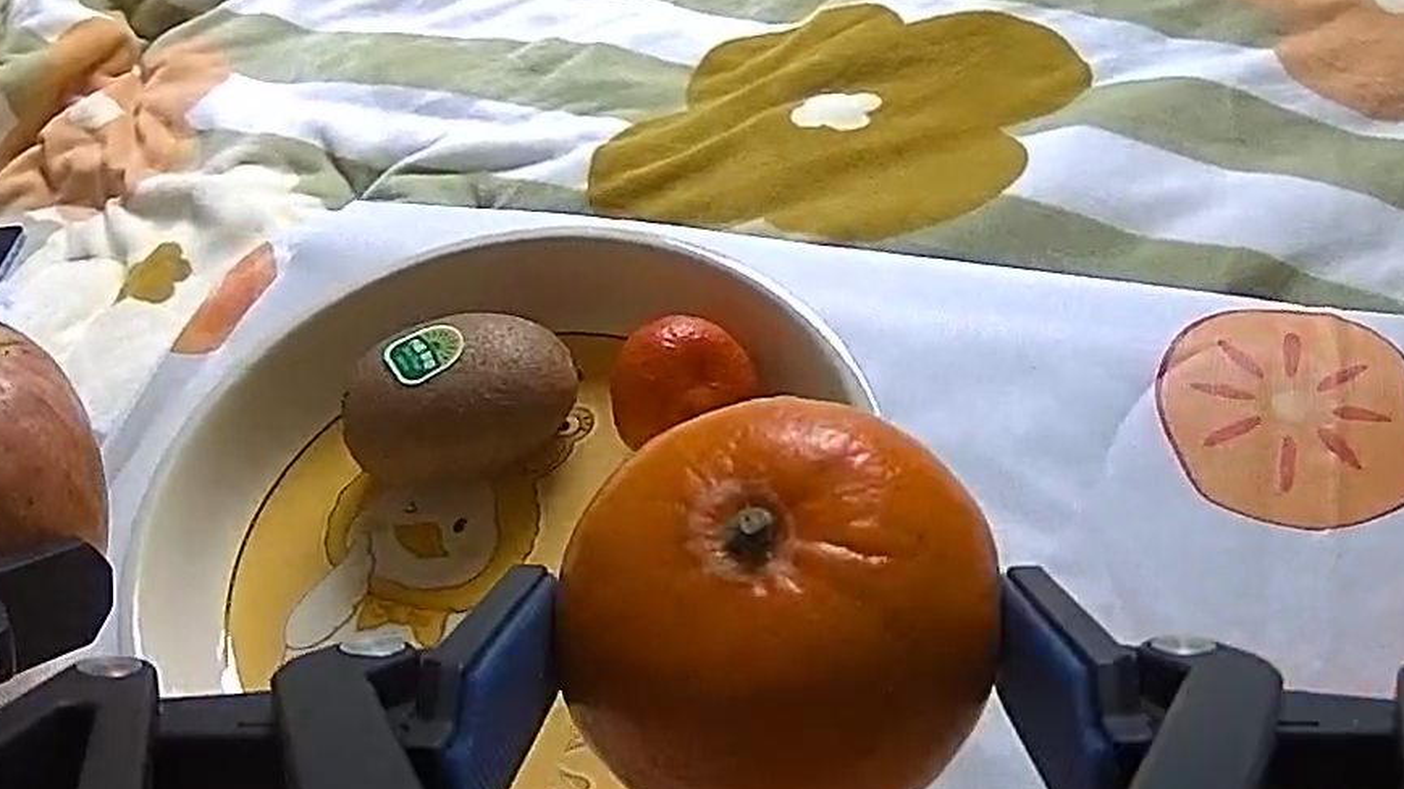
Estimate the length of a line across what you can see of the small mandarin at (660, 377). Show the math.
Actual size ≈ 3.6 cm
Endpoints: (609, 400), (741, 343)
Apparent size = √((741 − 609)² + (400 − 343)²) = 144 px
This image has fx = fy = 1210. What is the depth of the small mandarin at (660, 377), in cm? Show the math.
Depth = focal length × actual size / apparent size = 1210 × 3.6 / 144 = 30.2 cm
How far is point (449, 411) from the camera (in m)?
0.294
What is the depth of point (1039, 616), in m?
0.117
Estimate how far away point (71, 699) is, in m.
0.080
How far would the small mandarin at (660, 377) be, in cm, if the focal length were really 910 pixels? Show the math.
Depth = focal length × actual size / apparent size = 910 × 3.6 / 144 = 22.8 cm
